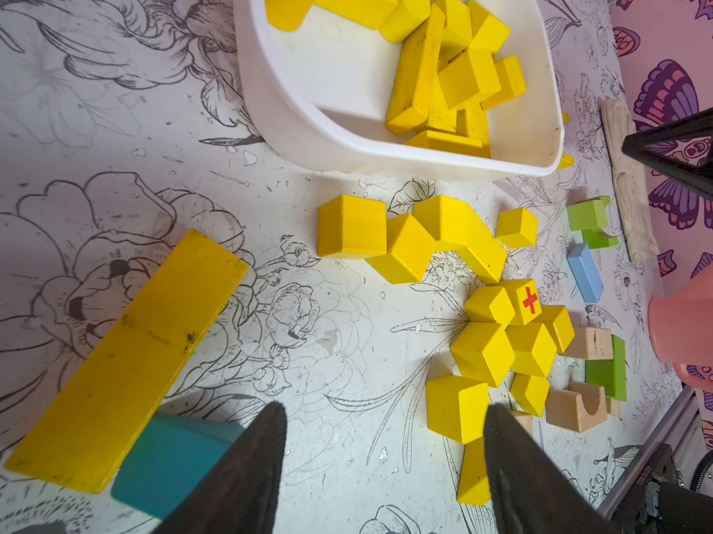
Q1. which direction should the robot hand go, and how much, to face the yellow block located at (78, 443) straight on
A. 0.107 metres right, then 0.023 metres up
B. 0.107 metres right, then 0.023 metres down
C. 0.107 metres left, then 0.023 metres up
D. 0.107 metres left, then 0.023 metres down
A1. D

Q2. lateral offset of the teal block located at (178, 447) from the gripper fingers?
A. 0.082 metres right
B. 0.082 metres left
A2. B

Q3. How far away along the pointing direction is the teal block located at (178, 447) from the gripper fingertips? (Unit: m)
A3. 0.018 metres

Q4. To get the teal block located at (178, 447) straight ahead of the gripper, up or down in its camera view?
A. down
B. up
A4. A

